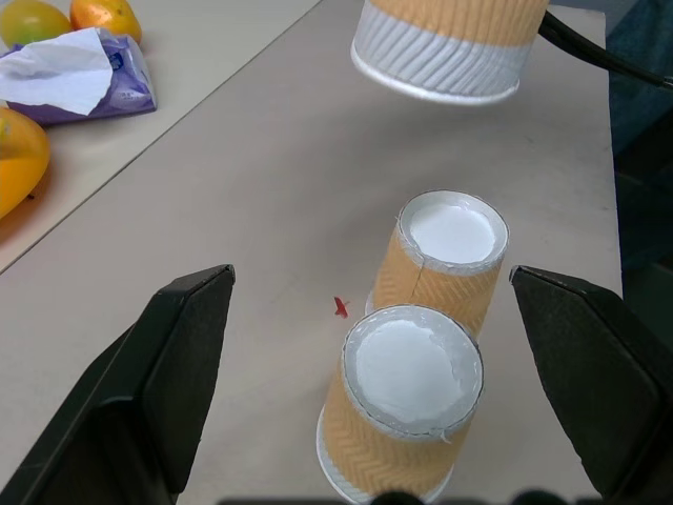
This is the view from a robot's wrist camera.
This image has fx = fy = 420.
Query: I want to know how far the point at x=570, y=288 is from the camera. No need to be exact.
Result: 8 cm
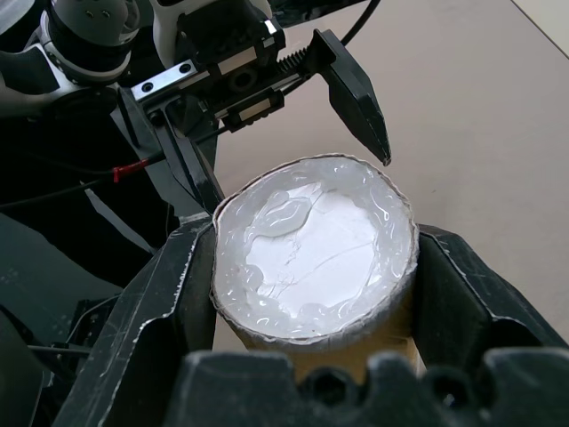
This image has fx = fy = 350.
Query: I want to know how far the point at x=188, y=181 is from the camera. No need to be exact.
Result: 15 cm
